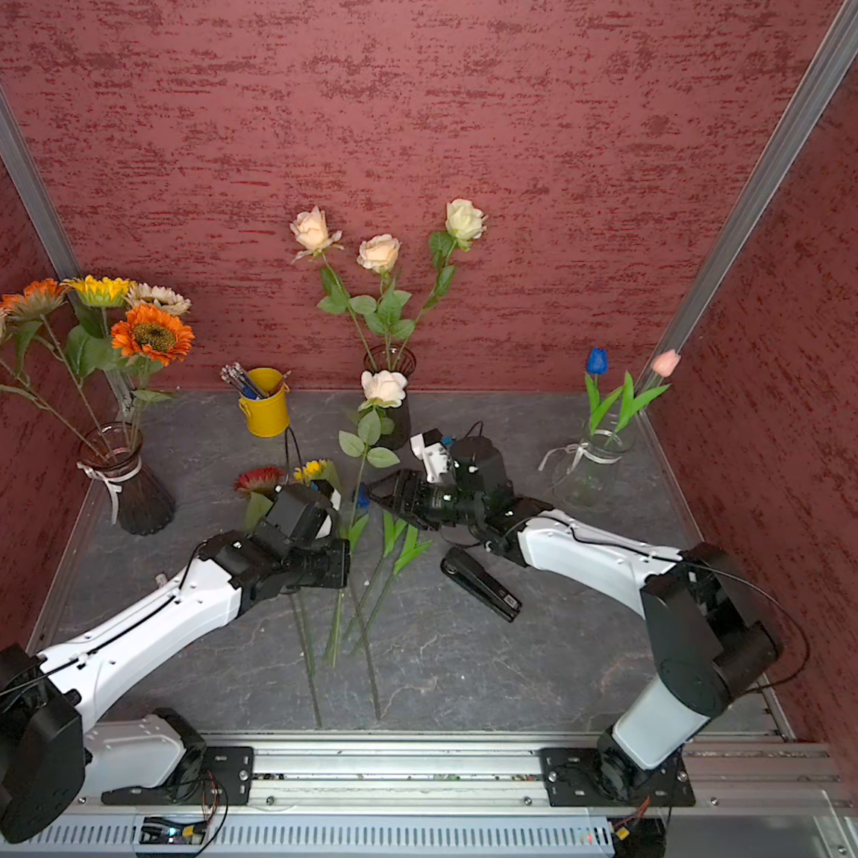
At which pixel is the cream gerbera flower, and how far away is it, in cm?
(142, 293), 79.8 cm
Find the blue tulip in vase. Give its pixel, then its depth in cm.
(597, 358), 88.2 cm
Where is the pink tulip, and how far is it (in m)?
(634, 400), 0.920 m
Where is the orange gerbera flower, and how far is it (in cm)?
(40, 298), 74.6 cm
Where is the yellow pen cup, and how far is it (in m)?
(268, 416), 1.108 m
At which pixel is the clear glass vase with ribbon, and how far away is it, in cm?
(592, 462), 96.4 cm
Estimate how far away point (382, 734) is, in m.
0.805
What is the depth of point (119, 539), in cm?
99.3
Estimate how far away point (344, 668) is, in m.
0.858
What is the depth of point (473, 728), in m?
0.803
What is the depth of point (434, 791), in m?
0.749
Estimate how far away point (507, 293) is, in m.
1.065
